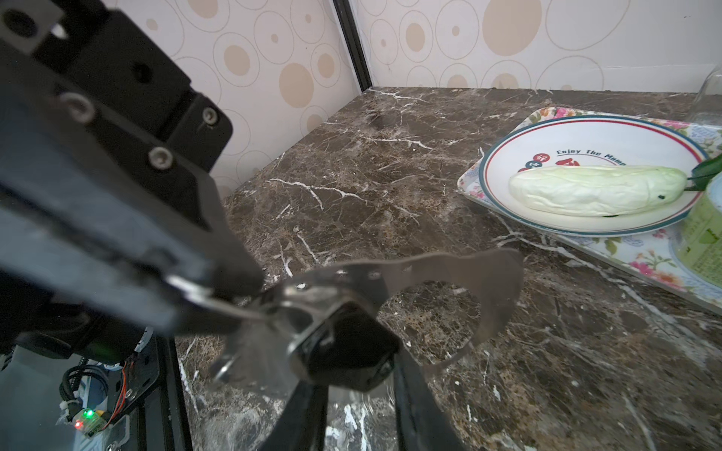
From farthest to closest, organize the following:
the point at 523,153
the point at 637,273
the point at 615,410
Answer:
the point at 523,153, the point at 637,273, the point at 615,410

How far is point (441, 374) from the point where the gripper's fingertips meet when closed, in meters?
0.167

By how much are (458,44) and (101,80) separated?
65.0cm

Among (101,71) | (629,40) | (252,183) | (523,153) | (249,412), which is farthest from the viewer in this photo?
(252,183)

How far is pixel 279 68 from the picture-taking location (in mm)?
661

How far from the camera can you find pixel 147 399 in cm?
31.9

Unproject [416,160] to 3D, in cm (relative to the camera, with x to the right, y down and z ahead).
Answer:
(10.0, -10.5, 44.9)

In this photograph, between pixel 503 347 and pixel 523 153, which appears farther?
pixel 523 153

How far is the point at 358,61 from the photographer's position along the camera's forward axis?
30.34 inches

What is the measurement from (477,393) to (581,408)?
0.225ft

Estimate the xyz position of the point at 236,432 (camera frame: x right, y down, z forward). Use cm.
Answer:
(-12.6, 19.8, 25.6)

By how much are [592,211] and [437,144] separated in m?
0.262

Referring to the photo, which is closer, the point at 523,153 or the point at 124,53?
the point at 124,53

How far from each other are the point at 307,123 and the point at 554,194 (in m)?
0.666

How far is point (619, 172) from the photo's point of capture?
0.234 m

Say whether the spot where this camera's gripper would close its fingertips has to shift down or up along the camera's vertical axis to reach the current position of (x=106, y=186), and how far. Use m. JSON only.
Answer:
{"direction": "up", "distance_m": 0.057}

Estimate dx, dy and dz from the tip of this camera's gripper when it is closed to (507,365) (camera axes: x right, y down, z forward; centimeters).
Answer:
(12.4, 6.1, 11.8)

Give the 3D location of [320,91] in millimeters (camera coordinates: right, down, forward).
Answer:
(-117, -369, 753)

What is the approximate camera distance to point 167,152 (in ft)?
0.274

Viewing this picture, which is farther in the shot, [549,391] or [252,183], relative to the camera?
[252,183]

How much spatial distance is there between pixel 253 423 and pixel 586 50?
68.5cm

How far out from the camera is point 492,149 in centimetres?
35.8

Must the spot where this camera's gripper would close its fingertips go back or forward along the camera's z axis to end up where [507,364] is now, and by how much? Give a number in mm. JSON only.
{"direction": "forward", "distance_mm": 119}

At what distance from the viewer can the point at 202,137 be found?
4.13 inches

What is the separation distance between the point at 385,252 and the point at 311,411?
0.274 meters

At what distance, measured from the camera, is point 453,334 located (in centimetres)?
24.4

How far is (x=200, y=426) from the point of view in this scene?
0.897ft
